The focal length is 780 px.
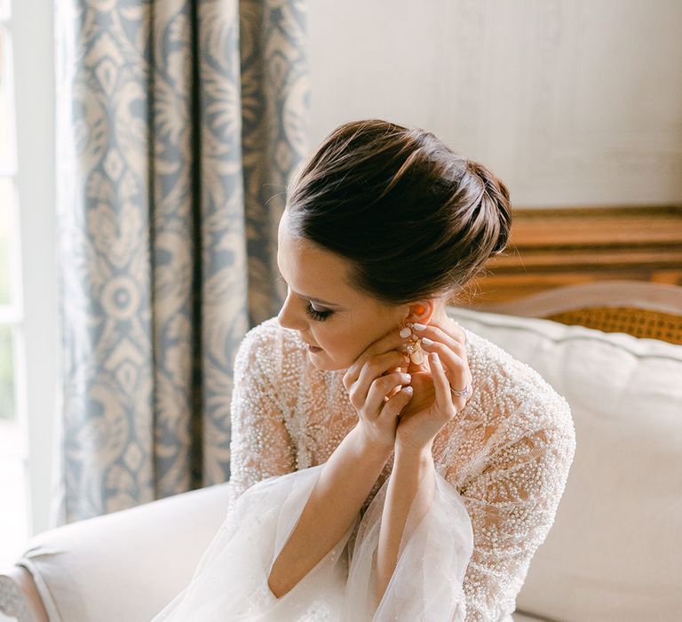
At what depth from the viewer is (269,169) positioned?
1771 mm

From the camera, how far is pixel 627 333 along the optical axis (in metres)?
1.72

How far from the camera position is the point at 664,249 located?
198cm

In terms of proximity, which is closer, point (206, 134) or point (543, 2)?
point (206, 134)

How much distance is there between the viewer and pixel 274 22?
1.68 m

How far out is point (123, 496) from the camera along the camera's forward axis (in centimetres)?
179

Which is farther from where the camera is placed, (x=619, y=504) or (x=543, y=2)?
(x=543, y=2)

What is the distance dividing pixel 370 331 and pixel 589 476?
24.2 inches

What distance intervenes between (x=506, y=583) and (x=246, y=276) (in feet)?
3.04

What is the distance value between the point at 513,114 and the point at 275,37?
76 centimetres

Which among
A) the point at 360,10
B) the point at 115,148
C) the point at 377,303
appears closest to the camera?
the point at 377,303

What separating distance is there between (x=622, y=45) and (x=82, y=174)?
4.92 ft

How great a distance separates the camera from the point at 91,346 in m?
1.69

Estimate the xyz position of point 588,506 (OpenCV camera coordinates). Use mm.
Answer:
(447, 354, 1420)

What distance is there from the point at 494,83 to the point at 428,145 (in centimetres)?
122

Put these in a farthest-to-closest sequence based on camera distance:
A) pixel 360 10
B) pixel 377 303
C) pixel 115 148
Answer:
pixel 360 10 > pixel 115 148 > pixel 377 303

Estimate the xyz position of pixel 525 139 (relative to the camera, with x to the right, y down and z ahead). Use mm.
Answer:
(507, -470, 2158)

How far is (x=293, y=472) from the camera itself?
1328 millimetres

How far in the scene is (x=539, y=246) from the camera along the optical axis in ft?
6.19

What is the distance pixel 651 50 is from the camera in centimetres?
221

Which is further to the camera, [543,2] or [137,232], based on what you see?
[543,2]

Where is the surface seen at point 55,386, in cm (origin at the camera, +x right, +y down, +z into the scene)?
(-75, 20, 207)

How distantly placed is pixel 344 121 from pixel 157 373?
793 mm
